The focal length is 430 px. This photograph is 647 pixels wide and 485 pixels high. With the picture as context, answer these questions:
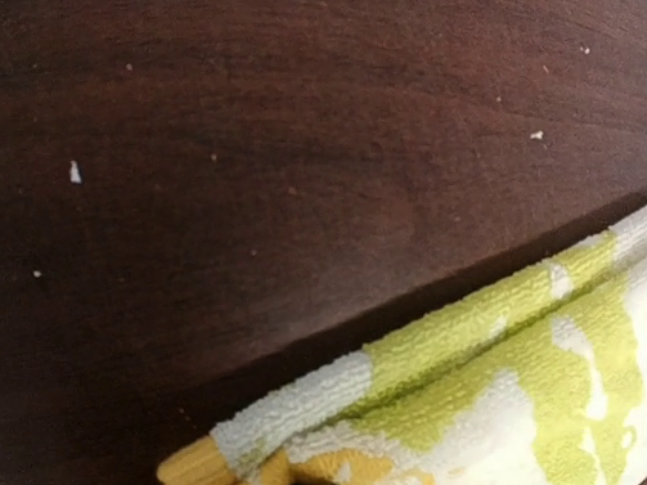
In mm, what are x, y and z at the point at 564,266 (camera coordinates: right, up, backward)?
(70, -6, -113)

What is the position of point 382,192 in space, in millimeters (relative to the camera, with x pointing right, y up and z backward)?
(14, 12, -99)

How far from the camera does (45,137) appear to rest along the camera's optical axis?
7.3 cm

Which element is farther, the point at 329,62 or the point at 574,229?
the point at 574,229

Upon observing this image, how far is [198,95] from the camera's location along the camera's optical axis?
0.083 m

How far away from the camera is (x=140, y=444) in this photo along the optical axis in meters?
0.083

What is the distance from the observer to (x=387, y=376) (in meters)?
0.094

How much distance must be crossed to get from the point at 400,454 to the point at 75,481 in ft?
0.252

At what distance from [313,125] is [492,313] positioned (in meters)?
0.064

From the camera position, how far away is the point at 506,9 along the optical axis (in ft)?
0.364

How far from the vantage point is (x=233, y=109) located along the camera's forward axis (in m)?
0.086

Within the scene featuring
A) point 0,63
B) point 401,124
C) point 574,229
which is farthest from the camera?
point 574,229

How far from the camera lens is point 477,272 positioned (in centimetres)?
11.1

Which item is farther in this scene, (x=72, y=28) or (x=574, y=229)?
(x=574, y=229)

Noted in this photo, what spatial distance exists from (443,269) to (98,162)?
0.275 ft

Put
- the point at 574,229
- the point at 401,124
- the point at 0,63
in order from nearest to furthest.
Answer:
the point at 0,63 → the point at 401,124 → the point at 574,229

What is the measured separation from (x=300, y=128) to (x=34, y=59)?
60 millimetres

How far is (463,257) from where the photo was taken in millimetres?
109

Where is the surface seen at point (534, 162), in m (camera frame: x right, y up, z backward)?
(0.062, 0.024, -0.117)

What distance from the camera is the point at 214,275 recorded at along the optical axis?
87mm

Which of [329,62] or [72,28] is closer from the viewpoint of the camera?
[72,28]

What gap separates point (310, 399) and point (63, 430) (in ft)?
0.183

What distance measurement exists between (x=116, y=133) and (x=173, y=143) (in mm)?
12
